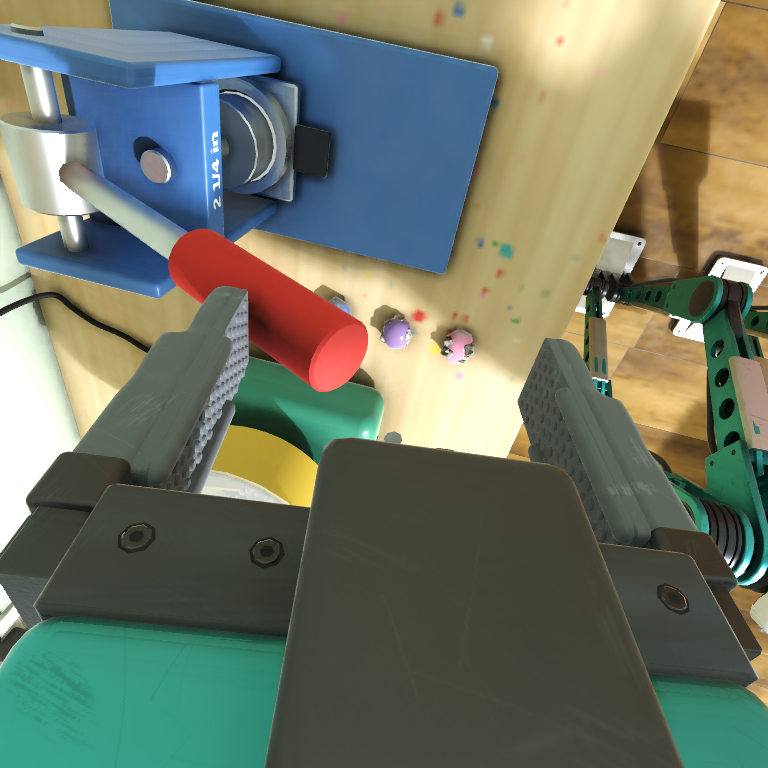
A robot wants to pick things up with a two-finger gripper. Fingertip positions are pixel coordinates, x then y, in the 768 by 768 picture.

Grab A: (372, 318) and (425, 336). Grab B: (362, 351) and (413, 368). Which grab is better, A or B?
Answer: A

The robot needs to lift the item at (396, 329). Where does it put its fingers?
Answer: [[373, 321], [423, 338]]

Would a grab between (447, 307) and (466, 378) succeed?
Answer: Yes

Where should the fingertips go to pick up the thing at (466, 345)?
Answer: [[431, 341], [485, 347]]

